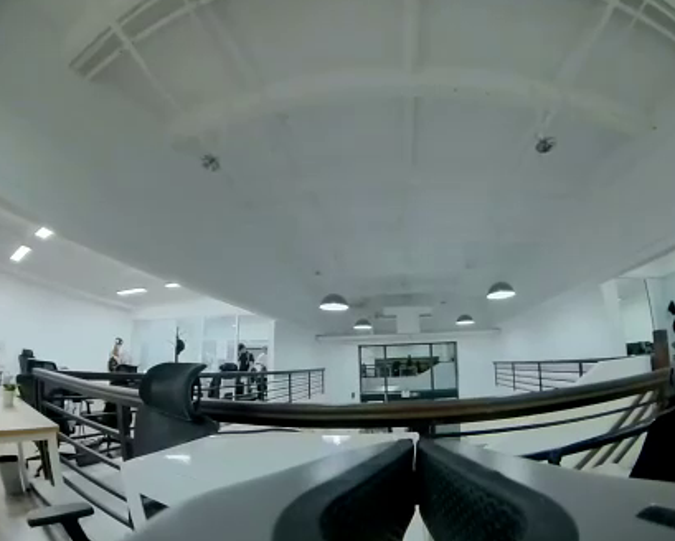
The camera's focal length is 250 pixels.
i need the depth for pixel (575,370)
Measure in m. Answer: 2.71
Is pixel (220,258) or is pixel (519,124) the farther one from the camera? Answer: pixel (220,258)
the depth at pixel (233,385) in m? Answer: 4.31
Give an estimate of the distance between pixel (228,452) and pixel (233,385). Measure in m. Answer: 4.64
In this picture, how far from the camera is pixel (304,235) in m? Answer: 4.22
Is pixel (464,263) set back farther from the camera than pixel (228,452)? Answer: yes
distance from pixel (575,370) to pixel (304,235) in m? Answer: 5.17
